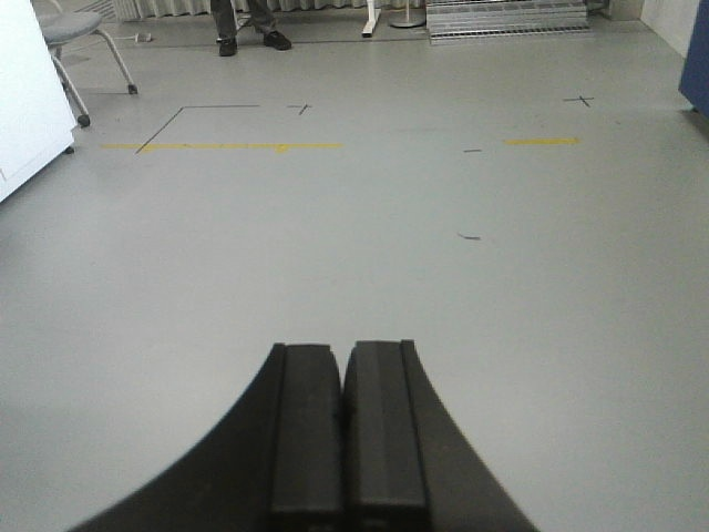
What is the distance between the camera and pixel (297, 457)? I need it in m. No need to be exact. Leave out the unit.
0.1
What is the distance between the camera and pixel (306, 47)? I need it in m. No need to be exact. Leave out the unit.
3.7
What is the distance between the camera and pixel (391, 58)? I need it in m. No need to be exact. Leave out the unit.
3.3
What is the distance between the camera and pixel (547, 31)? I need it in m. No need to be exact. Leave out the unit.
3.4
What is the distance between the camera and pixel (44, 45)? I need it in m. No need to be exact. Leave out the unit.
2.3
